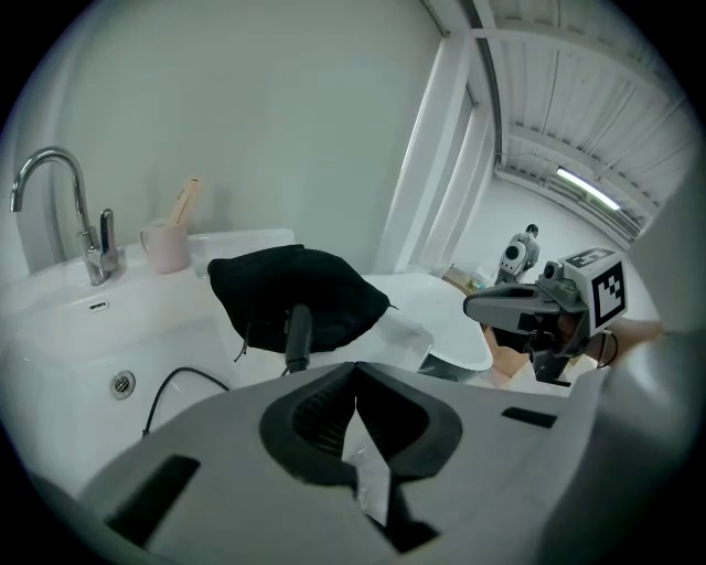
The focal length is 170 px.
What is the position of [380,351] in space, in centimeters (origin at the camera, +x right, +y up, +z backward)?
(3.9, -10.1, -22.9)

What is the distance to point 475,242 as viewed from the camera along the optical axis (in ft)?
9.803

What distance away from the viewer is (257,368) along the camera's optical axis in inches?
10.31

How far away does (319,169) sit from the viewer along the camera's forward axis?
60.1 centimetres

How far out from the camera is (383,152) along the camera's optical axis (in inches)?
31.26

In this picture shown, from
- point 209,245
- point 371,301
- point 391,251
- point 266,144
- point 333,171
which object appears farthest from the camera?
point 391,251

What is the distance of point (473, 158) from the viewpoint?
4.310 ft

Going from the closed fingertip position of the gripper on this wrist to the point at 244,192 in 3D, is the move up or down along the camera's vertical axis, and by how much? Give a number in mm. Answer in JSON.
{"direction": "up", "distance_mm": 342}

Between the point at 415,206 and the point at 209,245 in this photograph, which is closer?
the point at 209,245

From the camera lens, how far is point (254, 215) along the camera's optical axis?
510mm

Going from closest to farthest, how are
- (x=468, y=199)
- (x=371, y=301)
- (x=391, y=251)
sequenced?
(x=371, y=301) < (x=391, y=251) < (x=468, y=199)

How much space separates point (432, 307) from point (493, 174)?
10.952 ft

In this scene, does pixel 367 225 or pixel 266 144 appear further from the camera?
pixel 367 225

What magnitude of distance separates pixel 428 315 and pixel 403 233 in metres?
0.721

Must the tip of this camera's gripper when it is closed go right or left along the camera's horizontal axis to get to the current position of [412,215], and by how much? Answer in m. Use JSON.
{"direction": "right", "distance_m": 0.377}

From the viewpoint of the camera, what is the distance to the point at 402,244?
1105 millimetres

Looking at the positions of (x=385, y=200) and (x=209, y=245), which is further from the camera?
(x=385, y=200)

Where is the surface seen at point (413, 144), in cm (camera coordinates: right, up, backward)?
(39.6, 91.3, -88.5)

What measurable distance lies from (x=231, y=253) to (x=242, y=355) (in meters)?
0.258

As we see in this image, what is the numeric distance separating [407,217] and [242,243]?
97.9 cm

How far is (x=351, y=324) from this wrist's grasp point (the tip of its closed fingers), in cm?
12.8

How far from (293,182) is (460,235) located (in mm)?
2538

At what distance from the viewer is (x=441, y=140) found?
78.3cm

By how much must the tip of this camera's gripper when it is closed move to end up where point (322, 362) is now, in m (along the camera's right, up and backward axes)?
(-0.048, -0.051, -0.092)

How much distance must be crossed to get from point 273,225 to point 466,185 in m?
1.940

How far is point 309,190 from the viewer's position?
0.622m

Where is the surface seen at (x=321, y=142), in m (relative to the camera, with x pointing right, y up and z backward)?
(-0.125, 0.550, -0.542)
